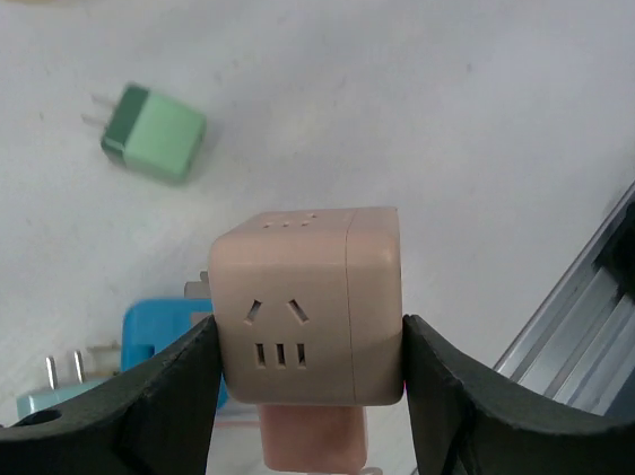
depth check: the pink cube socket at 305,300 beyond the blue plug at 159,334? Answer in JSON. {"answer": false}
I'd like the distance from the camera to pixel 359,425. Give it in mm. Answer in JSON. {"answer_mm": 146}
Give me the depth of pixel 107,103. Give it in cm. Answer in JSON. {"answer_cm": 26.5}
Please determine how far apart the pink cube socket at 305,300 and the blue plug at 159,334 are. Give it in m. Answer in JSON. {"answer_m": 0.143}
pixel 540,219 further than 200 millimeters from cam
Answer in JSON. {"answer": true}
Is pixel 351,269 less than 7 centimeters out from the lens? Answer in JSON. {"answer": false}
